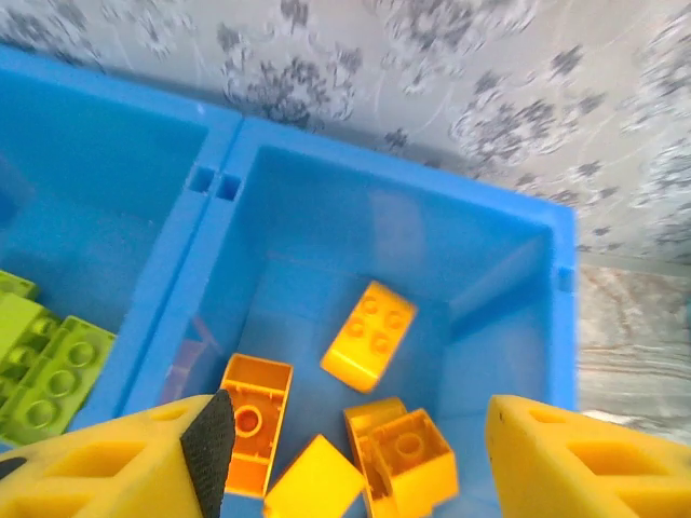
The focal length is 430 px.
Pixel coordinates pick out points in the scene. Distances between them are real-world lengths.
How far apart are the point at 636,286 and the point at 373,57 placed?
0.267m

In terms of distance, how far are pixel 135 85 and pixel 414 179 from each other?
0.124 metres

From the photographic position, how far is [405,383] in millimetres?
256

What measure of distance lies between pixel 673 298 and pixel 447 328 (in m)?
0.188

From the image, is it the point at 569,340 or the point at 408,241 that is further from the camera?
the point at 408,241

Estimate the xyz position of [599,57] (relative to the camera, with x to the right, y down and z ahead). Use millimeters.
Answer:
(106, -86, 177)

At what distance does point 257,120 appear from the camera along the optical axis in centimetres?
18.0

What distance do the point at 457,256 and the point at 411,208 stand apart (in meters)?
0.046

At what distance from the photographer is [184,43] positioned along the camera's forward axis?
18.2cm

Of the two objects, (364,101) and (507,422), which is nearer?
(507,422)

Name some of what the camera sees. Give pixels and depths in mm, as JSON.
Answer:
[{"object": "green bricks", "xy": [43, 367], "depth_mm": 217}]

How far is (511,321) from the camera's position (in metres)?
0.198

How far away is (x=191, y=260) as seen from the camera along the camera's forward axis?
15.2 centimetres

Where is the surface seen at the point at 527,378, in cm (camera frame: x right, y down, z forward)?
(7.2, 4.9, 17.3)

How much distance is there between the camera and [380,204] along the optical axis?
0.648ft

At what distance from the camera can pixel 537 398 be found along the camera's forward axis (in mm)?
162

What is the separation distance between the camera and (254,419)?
0.198m

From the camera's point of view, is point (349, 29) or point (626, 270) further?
point (626, 270)
